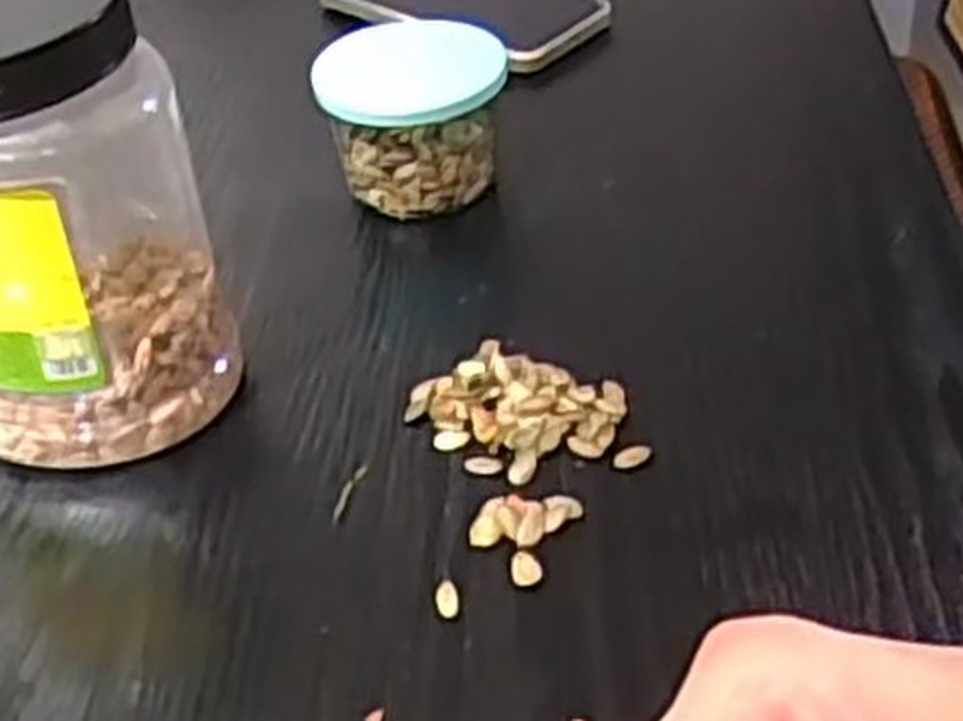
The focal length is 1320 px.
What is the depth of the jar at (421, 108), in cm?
57.9
